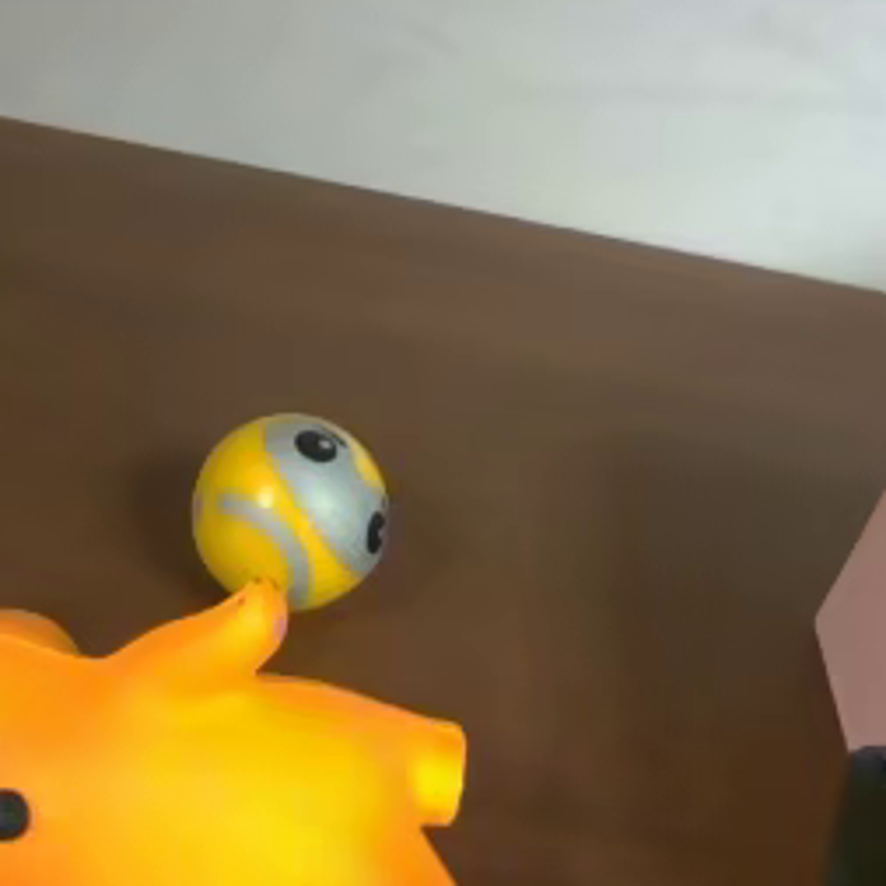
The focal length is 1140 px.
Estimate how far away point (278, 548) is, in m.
0.308
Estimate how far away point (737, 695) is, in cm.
33.8
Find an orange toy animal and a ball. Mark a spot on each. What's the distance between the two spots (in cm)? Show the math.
Orange toy animal: pixel (166, 796), depth: about 21.4 cm
Ball: pixel (288, 495), depth: about 30.6 cm
Gap across the image: about 5.5 cm
Depth gap = 30.6 - 21.4 = 9.2 cm
Straight-line distance = sqrt(gap across the image^2 + depth gap^2) = sqrt(5.5^2 + 9.2^2) = 10.7 cm
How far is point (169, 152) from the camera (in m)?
0.621
